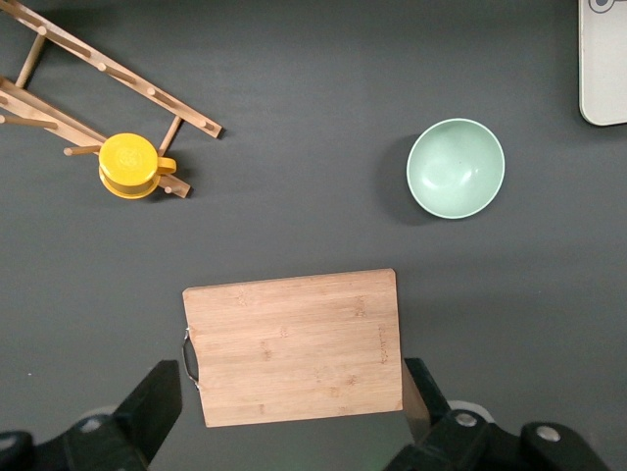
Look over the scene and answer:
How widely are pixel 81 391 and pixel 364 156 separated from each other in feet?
1.980

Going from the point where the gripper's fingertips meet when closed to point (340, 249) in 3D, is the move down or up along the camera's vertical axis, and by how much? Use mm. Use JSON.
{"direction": "up", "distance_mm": 47}

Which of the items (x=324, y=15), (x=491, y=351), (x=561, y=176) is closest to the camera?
(x=324, y=15)

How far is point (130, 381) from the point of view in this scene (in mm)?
629

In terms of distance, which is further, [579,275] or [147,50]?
[579,275]

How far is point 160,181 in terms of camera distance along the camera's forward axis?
1.757 ft

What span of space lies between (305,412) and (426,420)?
0.560 metres

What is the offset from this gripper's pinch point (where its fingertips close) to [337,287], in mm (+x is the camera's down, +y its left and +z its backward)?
(12, -43, -423)

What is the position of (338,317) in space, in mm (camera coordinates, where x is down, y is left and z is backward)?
(121, -34, -595)

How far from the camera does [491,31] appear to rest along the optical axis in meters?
0.539

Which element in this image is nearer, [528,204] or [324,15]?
[324,15]

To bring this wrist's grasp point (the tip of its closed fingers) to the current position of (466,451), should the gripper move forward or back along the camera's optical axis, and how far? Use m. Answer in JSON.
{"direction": "back", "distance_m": 0.074}

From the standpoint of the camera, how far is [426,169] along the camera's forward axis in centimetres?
55.7

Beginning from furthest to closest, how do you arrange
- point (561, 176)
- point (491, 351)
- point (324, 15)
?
point (491, 351)
point (561, 176)
point (324, 15)

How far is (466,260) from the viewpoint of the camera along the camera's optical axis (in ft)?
1.953

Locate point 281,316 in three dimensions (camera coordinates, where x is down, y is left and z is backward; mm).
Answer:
(120, 54, -595)

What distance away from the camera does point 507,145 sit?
1.856 feet

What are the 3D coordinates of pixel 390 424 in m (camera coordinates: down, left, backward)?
(0.314, -0.126, -0.642)

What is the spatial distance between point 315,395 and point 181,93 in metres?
0.512

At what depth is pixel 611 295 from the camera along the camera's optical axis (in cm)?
60.5

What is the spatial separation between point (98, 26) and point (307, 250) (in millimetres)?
440

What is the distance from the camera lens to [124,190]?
49.3 cm

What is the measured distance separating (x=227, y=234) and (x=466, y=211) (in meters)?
0.355

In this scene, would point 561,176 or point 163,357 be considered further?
point 163,357

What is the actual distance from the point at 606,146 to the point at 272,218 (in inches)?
20.29

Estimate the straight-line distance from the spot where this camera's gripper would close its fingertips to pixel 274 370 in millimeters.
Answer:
474

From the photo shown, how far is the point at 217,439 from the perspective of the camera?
0.647 m
